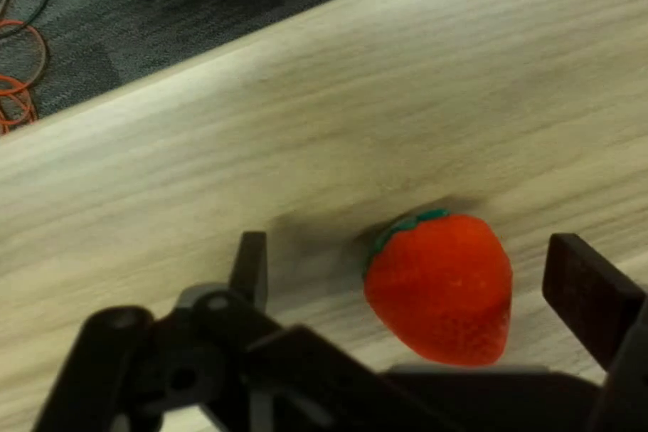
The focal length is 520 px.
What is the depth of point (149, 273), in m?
0.187
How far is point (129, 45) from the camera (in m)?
1.179
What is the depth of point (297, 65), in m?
0.172
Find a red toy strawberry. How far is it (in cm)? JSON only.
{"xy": [439, 290], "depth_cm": 14.8}
